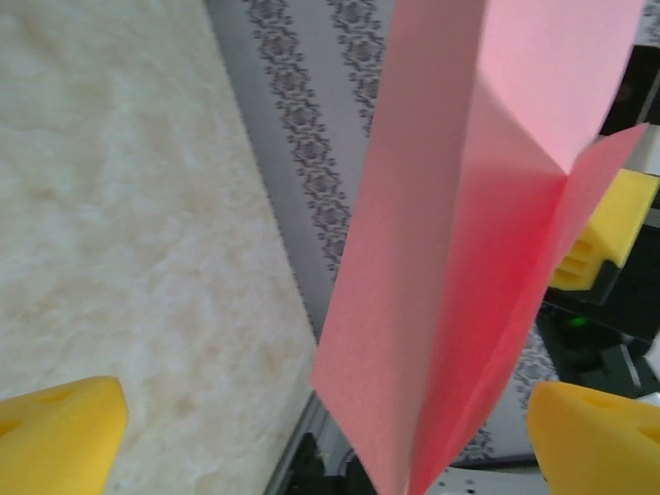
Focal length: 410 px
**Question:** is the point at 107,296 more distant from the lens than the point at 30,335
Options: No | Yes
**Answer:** Yes

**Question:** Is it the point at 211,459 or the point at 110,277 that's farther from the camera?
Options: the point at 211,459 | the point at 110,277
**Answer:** the point at 211,459

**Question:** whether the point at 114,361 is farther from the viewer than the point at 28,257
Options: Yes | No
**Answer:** Yes

